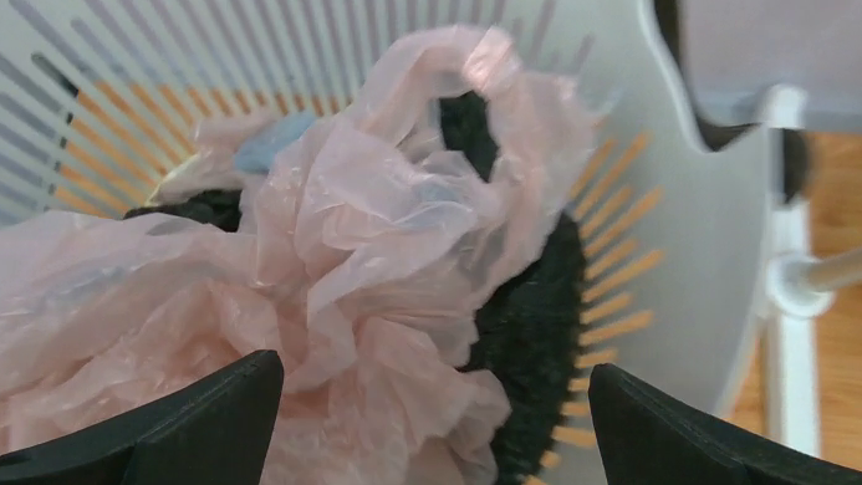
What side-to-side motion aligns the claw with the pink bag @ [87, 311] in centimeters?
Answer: Approximately 11.4 cm to the left.
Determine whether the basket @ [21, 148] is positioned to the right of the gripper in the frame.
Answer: No
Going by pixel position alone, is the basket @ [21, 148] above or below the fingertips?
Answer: The basket @ [21, 148] appears above the fingertips in the image.
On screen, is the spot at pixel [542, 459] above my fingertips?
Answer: No.
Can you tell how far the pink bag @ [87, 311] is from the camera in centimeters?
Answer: I'd say 17.5 cm.
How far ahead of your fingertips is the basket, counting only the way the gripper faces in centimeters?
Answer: It's 15.7 cm.
